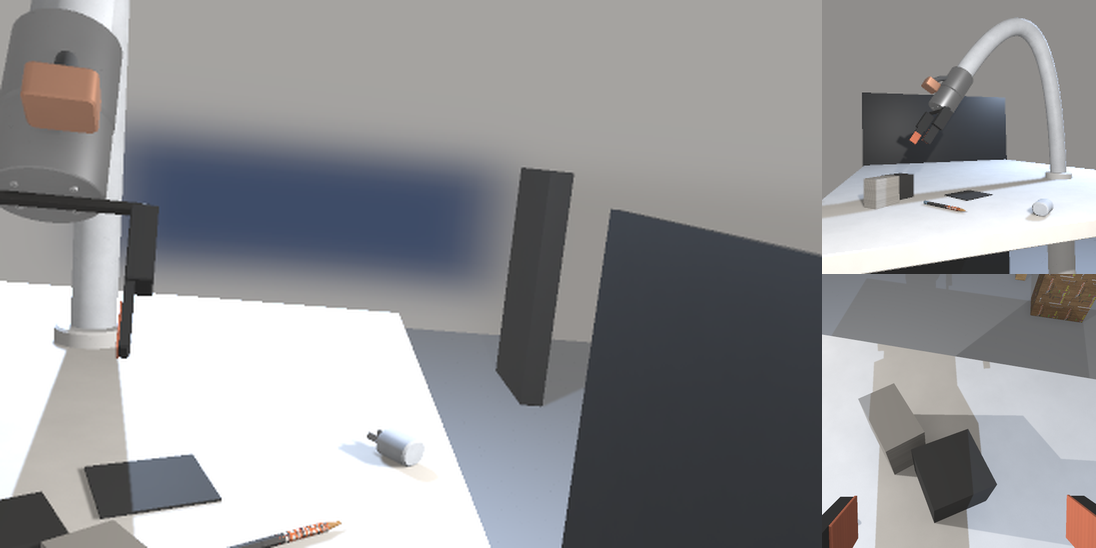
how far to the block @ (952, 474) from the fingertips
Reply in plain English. Around 9.3 centimeters, I'd say.
